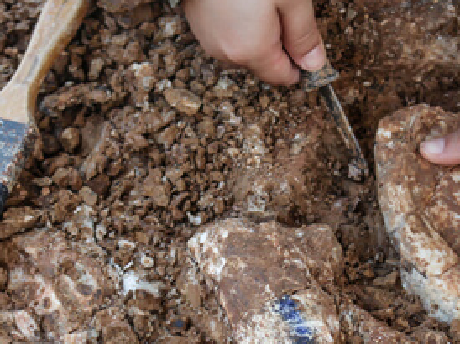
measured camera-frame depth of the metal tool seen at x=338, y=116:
64.9 cm.
